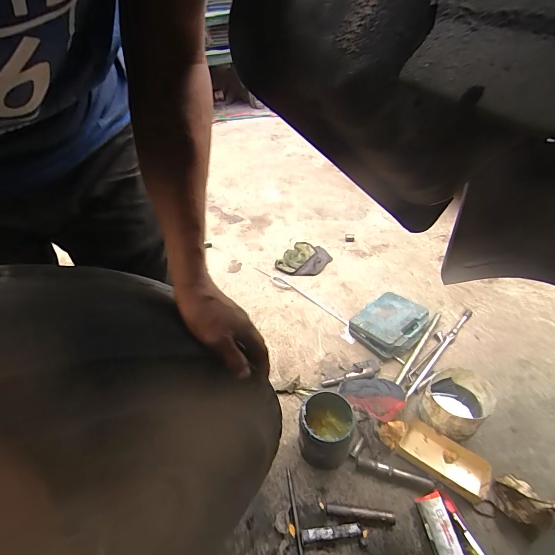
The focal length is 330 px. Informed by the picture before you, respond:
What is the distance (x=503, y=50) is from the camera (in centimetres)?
16.4

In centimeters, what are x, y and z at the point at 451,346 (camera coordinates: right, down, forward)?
(59.4, 23.7, 113.9)

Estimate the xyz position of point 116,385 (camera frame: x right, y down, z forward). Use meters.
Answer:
(-0.137, 0.092, 0.284)

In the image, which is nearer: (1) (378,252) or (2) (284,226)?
(1) (378,252)

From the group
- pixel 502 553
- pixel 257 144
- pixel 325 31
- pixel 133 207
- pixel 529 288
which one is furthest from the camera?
pixel 257 144

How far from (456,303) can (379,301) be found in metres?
0.316

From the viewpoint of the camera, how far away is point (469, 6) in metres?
0.180

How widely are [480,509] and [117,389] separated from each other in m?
0.937

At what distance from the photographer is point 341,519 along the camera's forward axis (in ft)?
2.575

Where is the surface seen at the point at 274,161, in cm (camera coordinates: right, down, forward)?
(-2.0, -74.1, 212.3)

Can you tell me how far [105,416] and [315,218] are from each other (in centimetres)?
150.3

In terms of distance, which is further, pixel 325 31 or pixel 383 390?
pixel 383 390

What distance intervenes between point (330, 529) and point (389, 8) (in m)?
0.924

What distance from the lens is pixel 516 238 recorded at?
62.5cm

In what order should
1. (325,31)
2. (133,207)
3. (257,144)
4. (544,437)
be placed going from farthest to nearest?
1. (257,144)
2. (544,437)
3. (133,207)
4. (325,31)

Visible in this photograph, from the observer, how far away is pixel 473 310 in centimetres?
127.5

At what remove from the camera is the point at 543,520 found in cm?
72.4

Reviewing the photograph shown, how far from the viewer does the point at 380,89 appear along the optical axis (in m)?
0.242

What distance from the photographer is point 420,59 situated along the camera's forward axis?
0.196m

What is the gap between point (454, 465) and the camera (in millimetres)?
855

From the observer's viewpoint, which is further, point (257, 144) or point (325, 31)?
point (257, 144)

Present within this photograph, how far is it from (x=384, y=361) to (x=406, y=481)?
0.359m

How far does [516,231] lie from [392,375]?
597 millimetres
